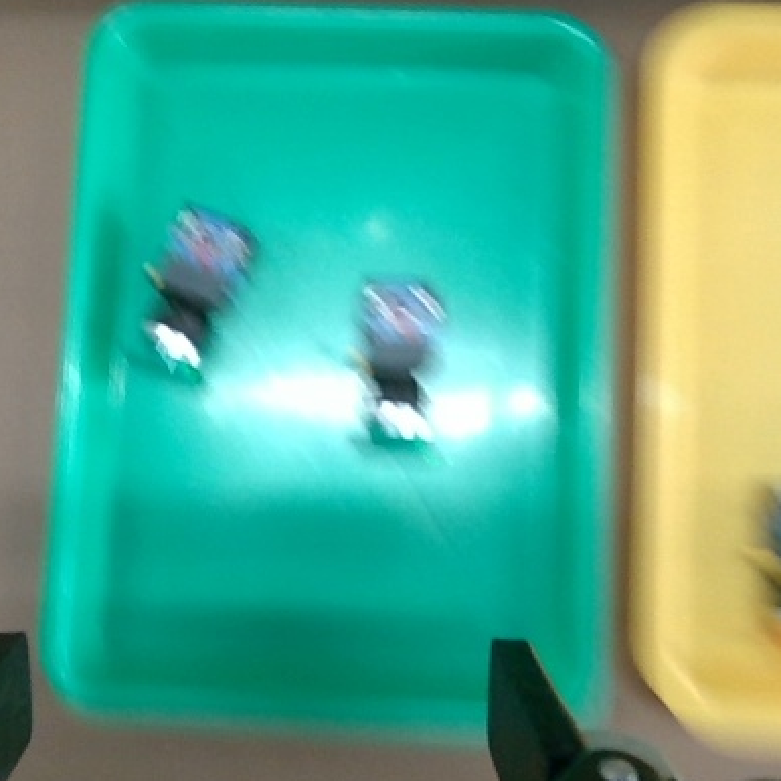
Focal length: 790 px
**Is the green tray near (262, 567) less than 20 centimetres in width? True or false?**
false

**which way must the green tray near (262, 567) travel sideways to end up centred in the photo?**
right

